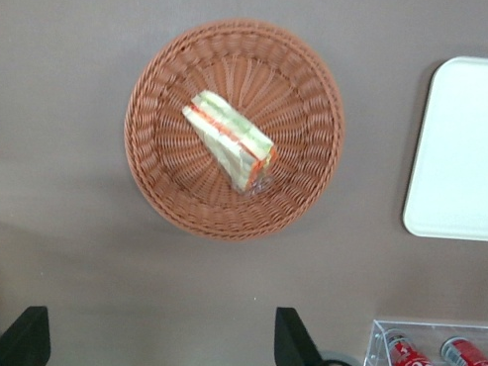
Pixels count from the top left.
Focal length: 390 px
(1) Judging by the image, how wide do you think the basket is (m)? Format: JSON
Solution: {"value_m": 0.292}
(2) Which of the sandwich and the basket is at the greater distance from the camera? Format: JSON
Solution: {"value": "basket"}
(3) What is the Euclidean distance between the basket near column 172, row 178 and the sandwich near column 231, row 140 (m)? Format: JSON
Solution: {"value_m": 0.134}
